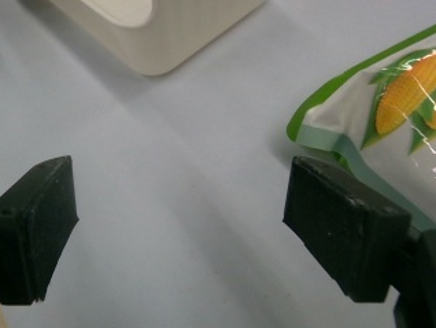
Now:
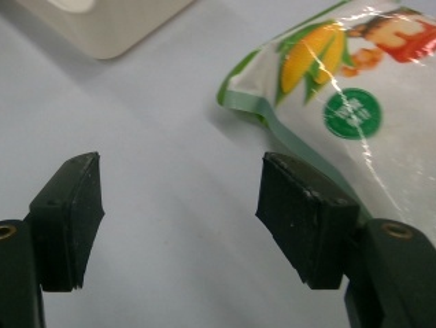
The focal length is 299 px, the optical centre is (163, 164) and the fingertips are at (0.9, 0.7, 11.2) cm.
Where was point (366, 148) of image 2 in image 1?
out of view
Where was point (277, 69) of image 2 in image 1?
[370, 104]
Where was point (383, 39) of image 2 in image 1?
out of view
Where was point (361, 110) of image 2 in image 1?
out of view
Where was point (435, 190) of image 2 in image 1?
out of view
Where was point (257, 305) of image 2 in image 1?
out of view
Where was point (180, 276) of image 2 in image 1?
out of view
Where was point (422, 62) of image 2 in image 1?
out of view
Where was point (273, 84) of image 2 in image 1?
[362, 121]
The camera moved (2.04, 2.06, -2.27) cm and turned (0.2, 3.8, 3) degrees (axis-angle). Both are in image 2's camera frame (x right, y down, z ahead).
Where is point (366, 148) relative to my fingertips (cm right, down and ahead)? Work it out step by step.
In image 1: out of view, so can't triangulate
Estimated depth ≈ 13.5 cm
Right of the camera = (x − centre x) × depth ÷ focal length = (366 − 163) × 13.5 ÷ 299 = 9.2 cm
Down from the camera = (y − centre y) × depth ÷ focal length = (148 − 164) × 13.5 ÷ 299 = -0.7 cm
Offset = (right, down, depth) − fingertips = (9.2, -0.7, 13.5) − (0.9, 0.7, 11.2) = (8.3, -1.4, 2.3) cm
Between the fingers? no
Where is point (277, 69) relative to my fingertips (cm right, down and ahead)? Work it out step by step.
In image 1: (370, 104)
Lens distortion: small
Without the rotation = (370, 104) rotated by (-0.2, -3.8, -3) degrees = (339, 98)
Disparity in x = 339 − 277 = 62 px
Pixels from centre = 339 − 163 = 176 px
Depth = (focal length × move right − pixels from centre × move ahead) ÷ disparity = (299 × 2.04 − 176 × (-2.27)) ÷ 62 = (609.96 − (-399.52)) ÷ 62 = 1009.48 ÷ 62 = 16.3 cm
Right of the camera = (x − centre x) × depth ÷ focal length = (277 − 163) × 16.3 ÷ 299 = 6.2 cm
Down from the camera = (y − centre y) × depth ÷ focal length = (69 − 164) × 16.3 ÷ 299 = -5.2 cm
Offset = (right, down, depth) − fingertips = (6.2, -5.2, 16.3) − (0.9, 0.7, 11.2) = (5.3, -5.9, 5.1) cm
Between the fingers? no
